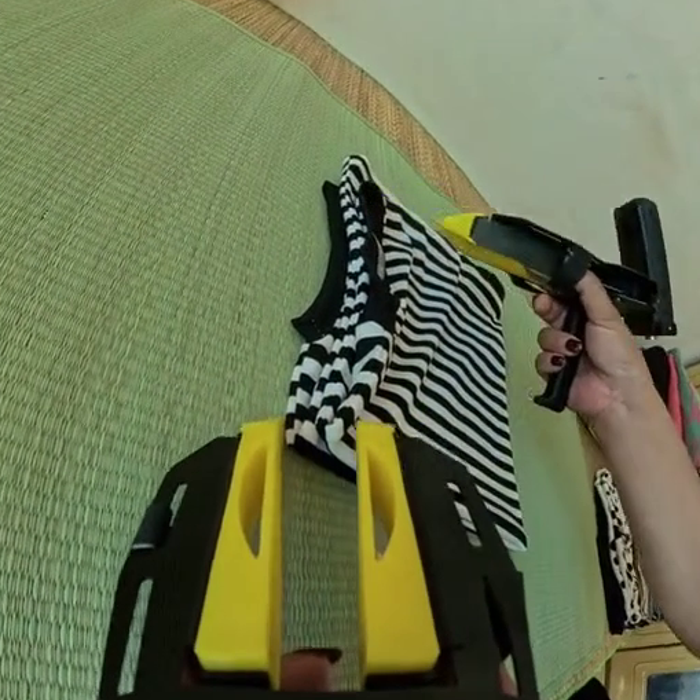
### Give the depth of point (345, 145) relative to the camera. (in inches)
16.4

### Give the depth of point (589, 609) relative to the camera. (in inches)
18.0

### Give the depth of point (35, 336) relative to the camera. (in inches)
4.9

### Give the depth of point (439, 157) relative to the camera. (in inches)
27.7

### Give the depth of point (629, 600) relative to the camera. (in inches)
21.1

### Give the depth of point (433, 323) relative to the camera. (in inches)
13.8

